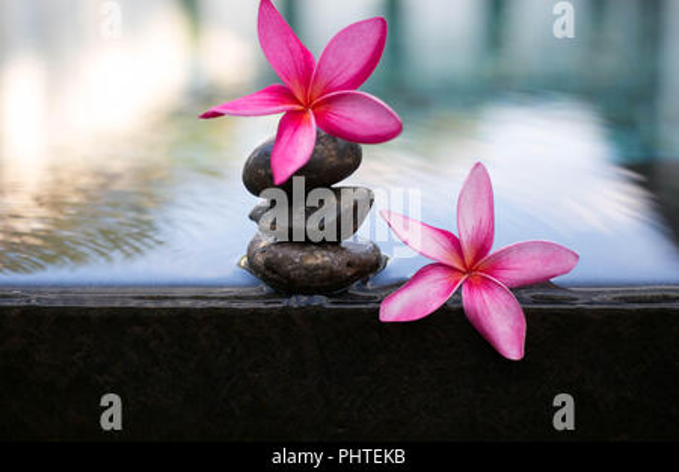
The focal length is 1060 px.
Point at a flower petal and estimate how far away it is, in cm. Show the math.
Position in the image: (476, 216)
Edges: (473, 266), (477, 163)
Apparent size = sqrt((477 - 473)**2 + (266 - 163)**2) = 103 px
Real size ~ 4.0 cm
Distance = focal length * real size / apparent size = 1060 * 4.0 / 103 = 41.2 cm
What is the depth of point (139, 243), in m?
0.486
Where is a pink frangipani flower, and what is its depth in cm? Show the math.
Position in the image: (474, 269)
Edges: (382, 216), (565, 273)
Apparent size = sqrt((565 - 382)**2 + (273 - 216)**2) = 192 px
Real size ~ 7.5 cm
Distance = focal length * real size / apparent size = 1060 * 7.5 / 192 = 41.4 cm
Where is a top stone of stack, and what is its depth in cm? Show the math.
Position in the image: (314, 171)
Edges: (243, 175), (361, 156)
Apparent size = sqrt((361 - 243)**2 + (175 - 156)**2) = 120 px
Real size ~ 4.9 cm
Distance = focal length * real size / apparent size = 1060 * 4.9 / 120 = 43.3 cm
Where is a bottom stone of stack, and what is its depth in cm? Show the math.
Position in the image: (311, 264)
Edges: (245, 263), (384, 264)
Apparent size = sqrt((384 - 245)**2 + (264 - 263)**2) = 139 px
Real size ~ 5.6 cm
Distance = focal length * real size / apparent size = 1060 * 5.6 / 139 = 42.7 cm
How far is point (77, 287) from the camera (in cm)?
44.3
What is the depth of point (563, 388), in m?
0.426
